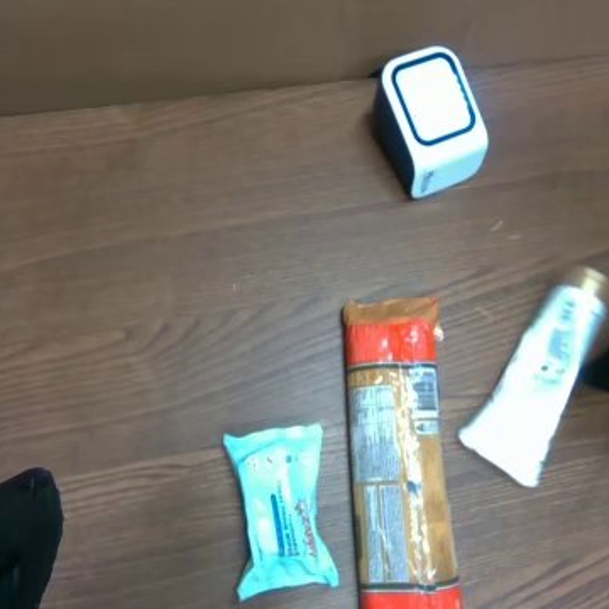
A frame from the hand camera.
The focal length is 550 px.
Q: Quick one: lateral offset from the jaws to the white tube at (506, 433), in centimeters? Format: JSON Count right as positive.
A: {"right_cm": 14.9}
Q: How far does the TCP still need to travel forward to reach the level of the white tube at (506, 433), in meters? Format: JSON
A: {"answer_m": 0.328}
